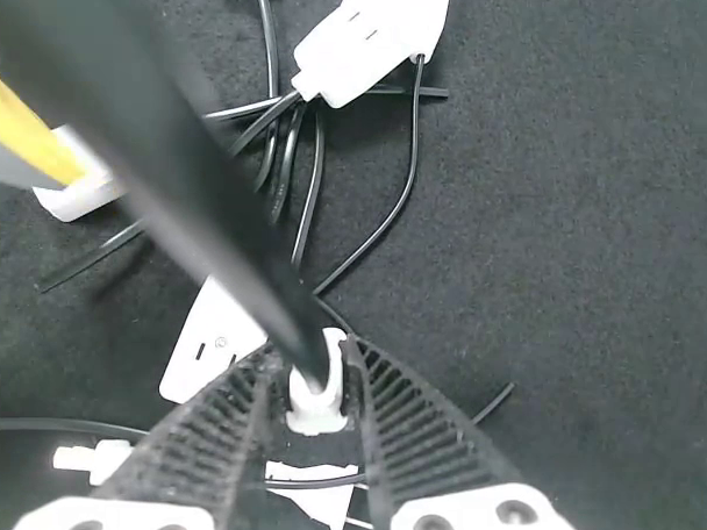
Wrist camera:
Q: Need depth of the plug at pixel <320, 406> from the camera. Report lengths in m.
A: 0.120 meters
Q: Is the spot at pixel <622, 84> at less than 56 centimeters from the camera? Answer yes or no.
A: Yes
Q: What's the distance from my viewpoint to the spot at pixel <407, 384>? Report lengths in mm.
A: 106 millimeters
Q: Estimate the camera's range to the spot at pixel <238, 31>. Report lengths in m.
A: 0.235 meters
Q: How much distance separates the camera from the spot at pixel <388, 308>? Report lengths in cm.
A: 22.1 centimeters
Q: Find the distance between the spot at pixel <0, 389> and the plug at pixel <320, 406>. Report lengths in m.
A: 0.148 meters
